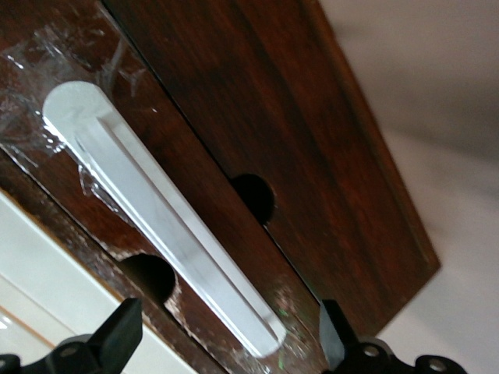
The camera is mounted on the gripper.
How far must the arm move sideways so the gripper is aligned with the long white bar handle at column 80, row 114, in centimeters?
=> Roughly 7.4 cm to the left for the long white bar handle.
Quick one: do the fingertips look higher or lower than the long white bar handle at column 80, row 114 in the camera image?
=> In the camera image, the fingertips appear lower than the long white bar handle at column 80, row 114.
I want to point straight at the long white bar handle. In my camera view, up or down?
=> Up, in the camera frame.
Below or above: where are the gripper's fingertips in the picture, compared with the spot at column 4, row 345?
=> The gripper's fingertips appear above the spot at column 4, row 345 in the picture.
